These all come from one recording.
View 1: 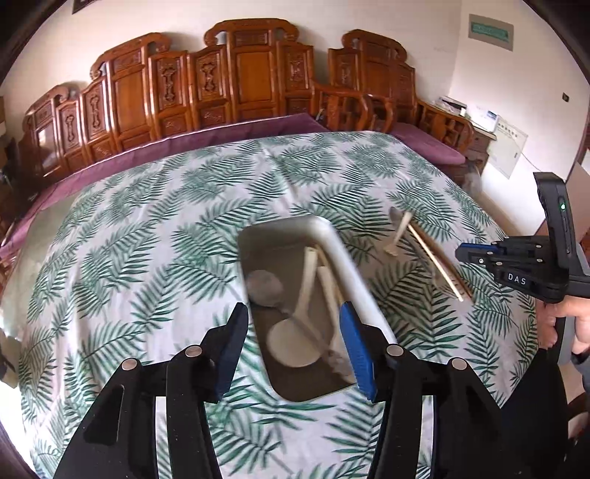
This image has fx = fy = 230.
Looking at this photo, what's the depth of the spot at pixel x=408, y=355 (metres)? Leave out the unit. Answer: 0.070
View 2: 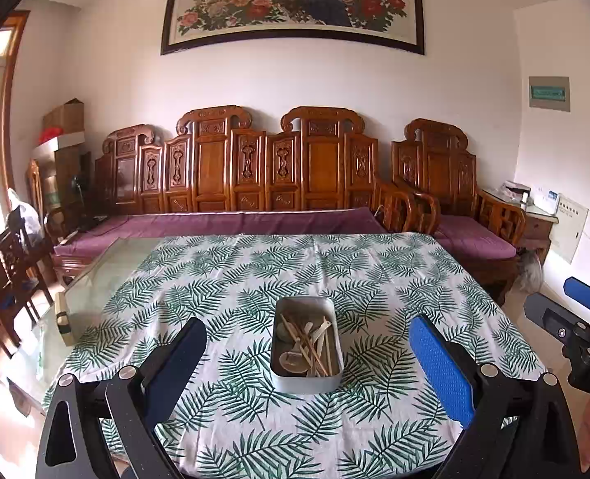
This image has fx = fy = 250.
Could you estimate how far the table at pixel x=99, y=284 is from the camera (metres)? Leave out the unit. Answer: 0.630
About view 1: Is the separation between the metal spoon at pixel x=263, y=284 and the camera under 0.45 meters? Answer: Yes.
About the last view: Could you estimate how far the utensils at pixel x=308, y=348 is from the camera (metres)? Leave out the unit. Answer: 0.448
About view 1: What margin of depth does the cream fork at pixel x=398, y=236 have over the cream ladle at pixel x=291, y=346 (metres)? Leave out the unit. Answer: 0.143
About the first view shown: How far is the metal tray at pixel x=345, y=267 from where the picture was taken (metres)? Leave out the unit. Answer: 0.262
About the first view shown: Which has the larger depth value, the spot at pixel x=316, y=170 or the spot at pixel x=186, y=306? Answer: spot at pixel x=316, y=170
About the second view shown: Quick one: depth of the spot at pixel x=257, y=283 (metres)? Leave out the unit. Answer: 0.671
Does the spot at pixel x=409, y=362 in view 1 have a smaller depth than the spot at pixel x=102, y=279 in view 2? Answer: Yes.
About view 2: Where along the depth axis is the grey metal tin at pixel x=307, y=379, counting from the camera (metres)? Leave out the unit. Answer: 0.349
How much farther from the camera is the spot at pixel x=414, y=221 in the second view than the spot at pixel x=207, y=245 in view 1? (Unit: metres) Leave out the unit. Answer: 0.689
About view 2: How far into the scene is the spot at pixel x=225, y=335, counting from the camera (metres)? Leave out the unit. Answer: 0.498
